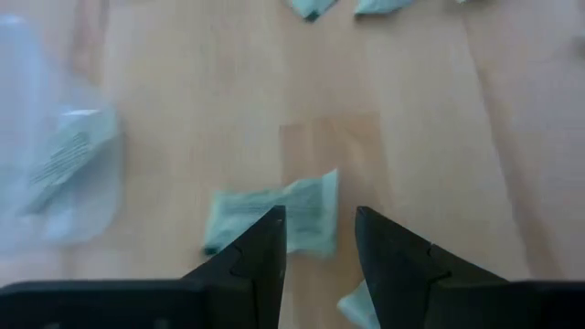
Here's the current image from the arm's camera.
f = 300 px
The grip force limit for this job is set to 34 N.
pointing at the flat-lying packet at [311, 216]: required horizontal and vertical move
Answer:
0.4 cm left; 0.1 cm up
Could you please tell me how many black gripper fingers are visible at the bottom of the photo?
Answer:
Two black gripper fingers are visible.
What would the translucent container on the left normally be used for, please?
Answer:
It is normally used for holding or storing small items.
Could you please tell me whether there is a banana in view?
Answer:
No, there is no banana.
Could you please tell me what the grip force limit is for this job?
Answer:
34 N
